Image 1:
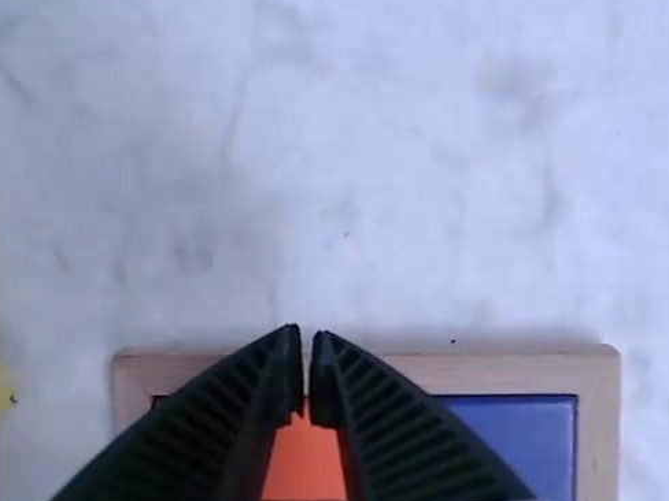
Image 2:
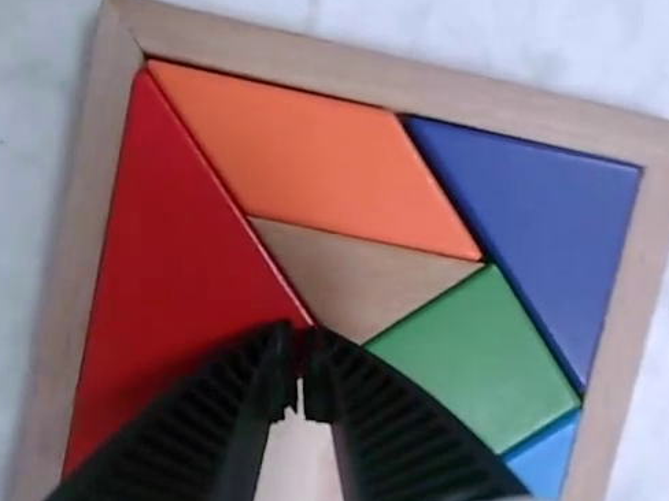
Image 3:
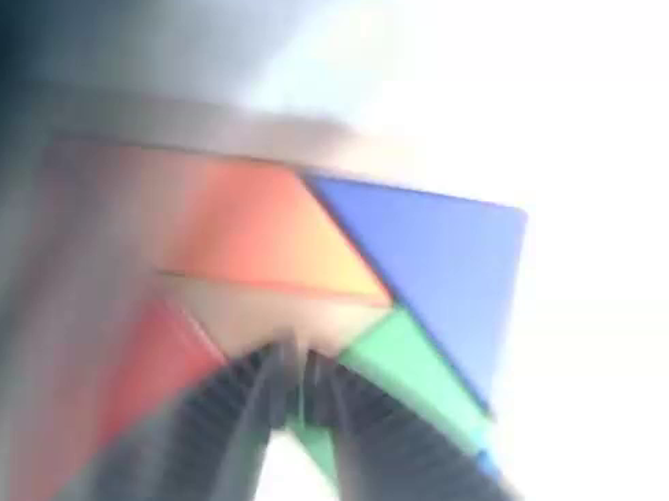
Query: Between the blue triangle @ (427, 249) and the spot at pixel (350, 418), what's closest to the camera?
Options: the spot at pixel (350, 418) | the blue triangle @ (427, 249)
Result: the spot at pixel (350, 418)
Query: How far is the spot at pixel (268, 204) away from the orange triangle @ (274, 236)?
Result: 7 millimetres
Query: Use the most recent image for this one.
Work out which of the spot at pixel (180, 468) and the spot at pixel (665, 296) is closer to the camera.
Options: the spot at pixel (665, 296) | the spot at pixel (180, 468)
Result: the spot at pixel (180, 468)
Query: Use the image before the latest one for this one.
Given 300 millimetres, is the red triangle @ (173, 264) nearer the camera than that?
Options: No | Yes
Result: Yes
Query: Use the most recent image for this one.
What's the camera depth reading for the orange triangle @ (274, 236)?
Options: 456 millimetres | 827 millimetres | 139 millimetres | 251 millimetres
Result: 139 millimetres
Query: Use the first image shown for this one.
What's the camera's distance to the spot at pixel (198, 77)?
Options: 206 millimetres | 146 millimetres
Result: 146 millimetres
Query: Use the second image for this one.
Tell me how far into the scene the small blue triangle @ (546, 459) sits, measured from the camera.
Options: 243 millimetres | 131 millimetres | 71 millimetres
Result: 131 millimetres
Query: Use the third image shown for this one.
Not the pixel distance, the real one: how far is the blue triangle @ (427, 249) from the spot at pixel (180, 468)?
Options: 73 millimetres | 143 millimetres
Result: 73 millimetres
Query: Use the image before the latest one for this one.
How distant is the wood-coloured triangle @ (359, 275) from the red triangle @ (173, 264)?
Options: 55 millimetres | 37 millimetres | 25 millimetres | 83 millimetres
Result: 37 millimetres
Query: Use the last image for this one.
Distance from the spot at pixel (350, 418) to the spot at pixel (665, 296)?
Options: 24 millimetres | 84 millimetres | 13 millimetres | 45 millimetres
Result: 84 millimetres
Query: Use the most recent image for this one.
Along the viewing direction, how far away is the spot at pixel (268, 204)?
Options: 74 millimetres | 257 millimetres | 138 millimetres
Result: 138 millimetres
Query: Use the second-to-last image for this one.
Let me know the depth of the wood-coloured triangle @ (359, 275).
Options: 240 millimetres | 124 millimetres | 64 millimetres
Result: 124 millimetres
